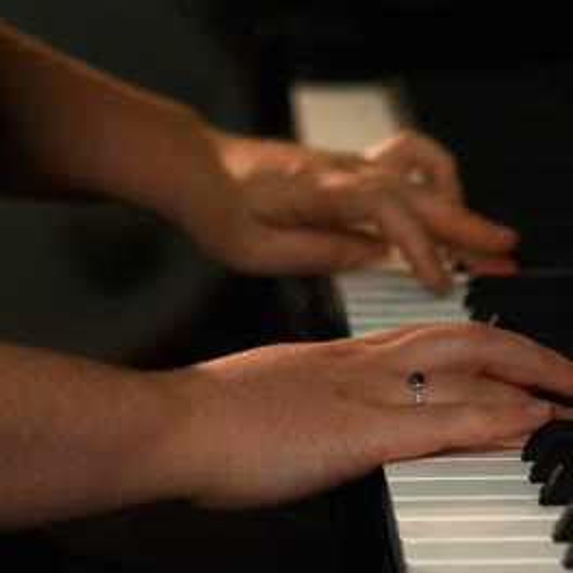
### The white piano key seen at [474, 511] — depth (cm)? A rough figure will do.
58 centimetres

